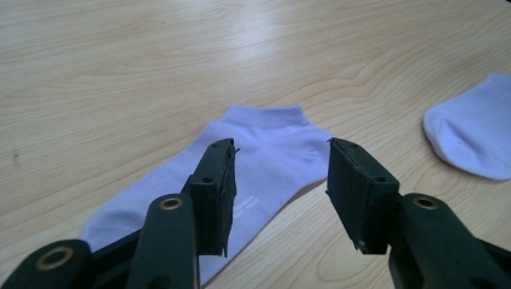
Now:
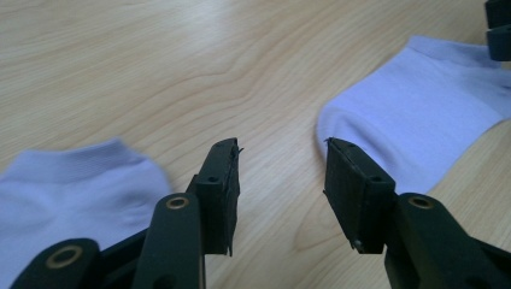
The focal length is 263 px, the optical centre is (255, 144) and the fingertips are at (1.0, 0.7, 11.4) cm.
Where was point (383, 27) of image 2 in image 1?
[466, 64]
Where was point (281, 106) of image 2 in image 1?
[395, 106]
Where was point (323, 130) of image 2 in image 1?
[430, 125]
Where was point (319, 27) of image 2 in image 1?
[417, 57]
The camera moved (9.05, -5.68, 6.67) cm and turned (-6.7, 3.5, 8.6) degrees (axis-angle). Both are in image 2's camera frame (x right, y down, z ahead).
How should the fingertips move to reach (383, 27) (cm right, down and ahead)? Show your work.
Match in image 1: (466, 64)
Lens distortion: small
Corrected for the turn = (466, 64) rotated by (6.7, -3.5, -8.6) degrees = (434, 3)
Parallax in x = 434 - 383 = 51 px
Pixels from centre = 434 - 255 = 179 px
Depth = (focal length × move right - pixels from centre × move ahead) / parallax = (263 × 9.05 - 179 × 6.67) / 51 = (2380.15 - 1193.93) / 51 = 1186.22 / 51 = 23.3 cm
Right of the camera ≈ 11.5 cm
Down from the camera ≈ -10.6 cm
From the fingertips = (right, down, depth) - fingertips = (11.5, -10.6, 23.3) - (1.0, 0.7, 11.4) = (10.5, -11.3, 11.9) cm
Between the fingers? no
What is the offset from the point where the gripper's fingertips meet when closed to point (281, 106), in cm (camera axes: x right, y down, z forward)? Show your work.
Match in image 1: (395, 106)
Lens distortion: small
Corrected for the turn = (395, 106) rotated by (6.7, -3.5, -8.6) degrees = (369, 56)
Parallax in x = 369 - 281 = 88 px
Pixels from centre = 369 - 255 = 114 px
Depth = (focal length × move right - pixels from centre × move ahead) / parallax = (263 × 9.05 - 114 × 6.67) / 88 = (2380.15 - 760.38) / 88 = 1619.77 / 88 = 18.4 cm
Right of the camera = (x - centre x) × depth / focal length = (281 - 255) × 18.4 / 263 = 1.8 cm
Down from the camera = (y - centre y) × depth / focal length = (106 - 144) × 18.4 / 263 = -2.7 cm
From the fingertips = (right, down, depth) - fingertips = (1.8, -2.7, 18.4) - (1.0, 0.7, 11.4) = (0.8, -3.4, 7.0) cm
Between the fingers? no
